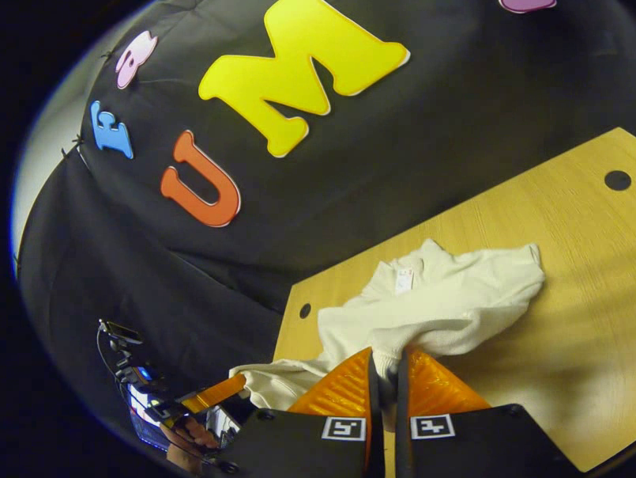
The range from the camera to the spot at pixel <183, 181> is 0.691 meters.
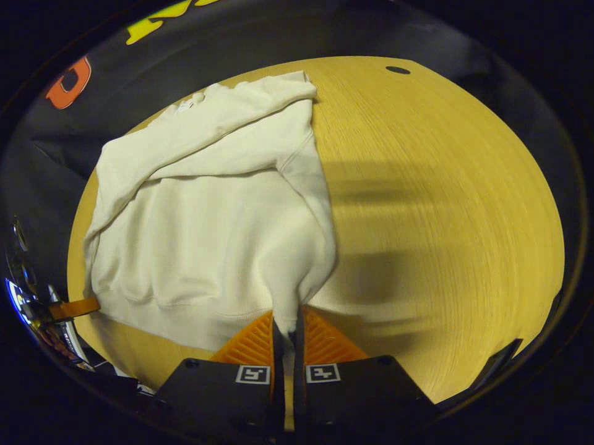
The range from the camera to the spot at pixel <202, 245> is 0.163 meters.
